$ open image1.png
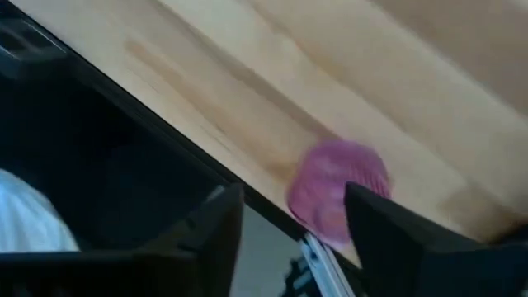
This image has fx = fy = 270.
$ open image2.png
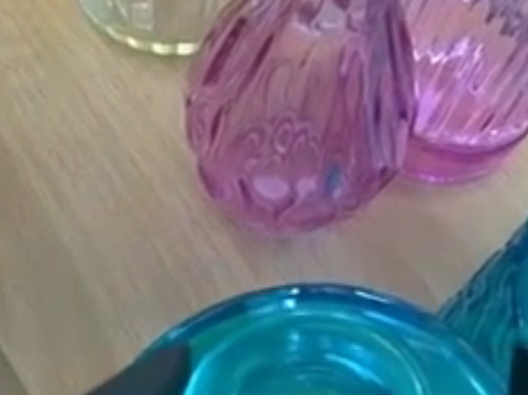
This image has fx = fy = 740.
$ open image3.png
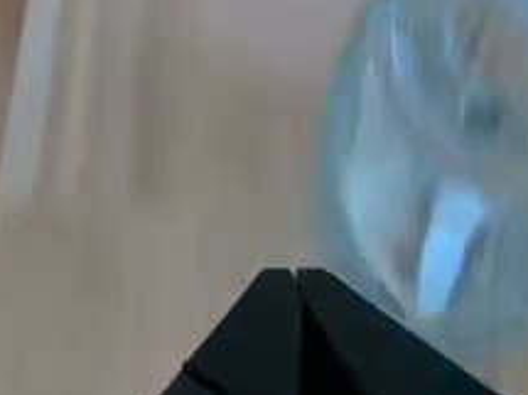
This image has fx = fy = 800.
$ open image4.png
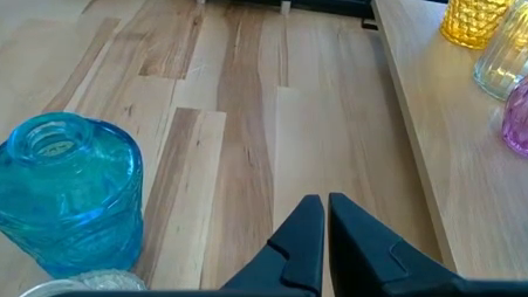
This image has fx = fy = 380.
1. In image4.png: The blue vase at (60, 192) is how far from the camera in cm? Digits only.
17.6
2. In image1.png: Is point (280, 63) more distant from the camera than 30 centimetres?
nope
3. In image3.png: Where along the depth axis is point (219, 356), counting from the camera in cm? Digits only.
7.7
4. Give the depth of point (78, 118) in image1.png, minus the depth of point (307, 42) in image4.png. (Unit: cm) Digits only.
-13.6
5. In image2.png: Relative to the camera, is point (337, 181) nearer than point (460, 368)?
nope
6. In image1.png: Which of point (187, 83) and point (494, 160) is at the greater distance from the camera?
point (187, 83)
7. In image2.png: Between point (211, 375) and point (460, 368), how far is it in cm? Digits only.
3.8
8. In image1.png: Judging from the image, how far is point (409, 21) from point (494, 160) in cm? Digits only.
11.8
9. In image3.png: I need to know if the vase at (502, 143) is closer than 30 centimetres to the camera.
yep
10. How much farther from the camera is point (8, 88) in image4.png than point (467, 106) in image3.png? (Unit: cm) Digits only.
15.8
